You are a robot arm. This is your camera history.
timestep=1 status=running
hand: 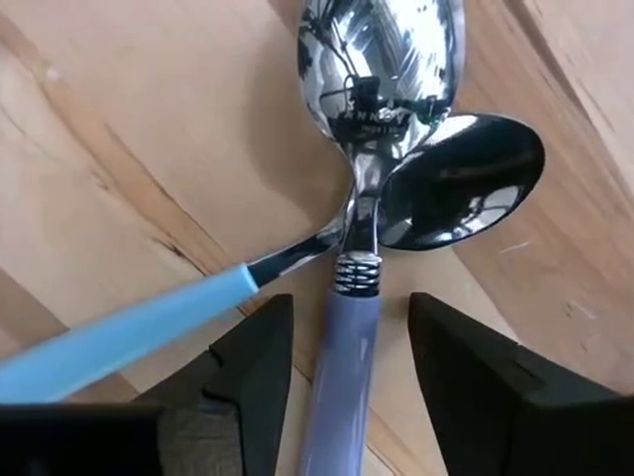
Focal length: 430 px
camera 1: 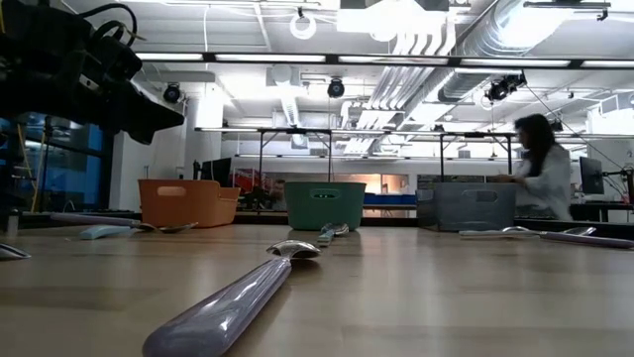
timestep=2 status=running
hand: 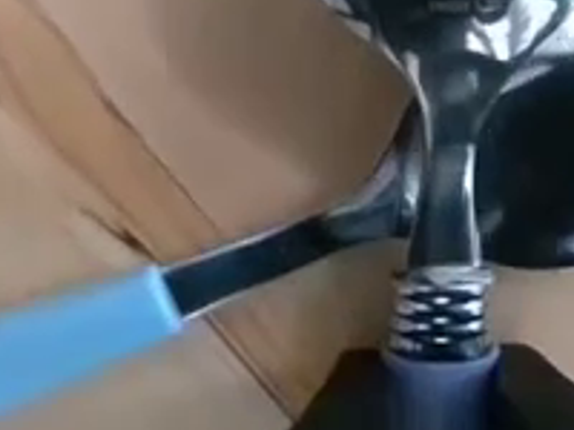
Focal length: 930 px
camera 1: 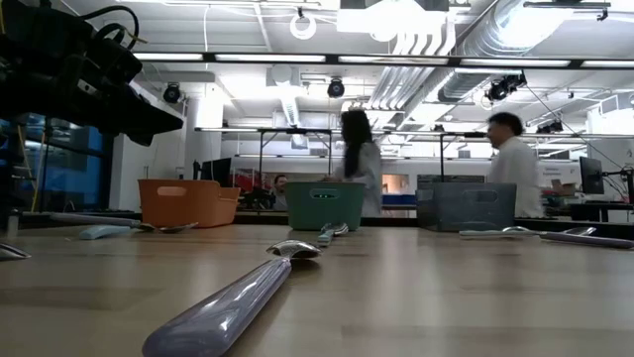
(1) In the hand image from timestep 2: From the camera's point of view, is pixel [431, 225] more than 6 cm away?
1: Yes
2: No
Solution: 1
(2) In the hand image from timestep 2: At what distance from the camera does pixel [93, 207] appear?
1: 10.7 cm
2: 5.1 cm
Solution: 1
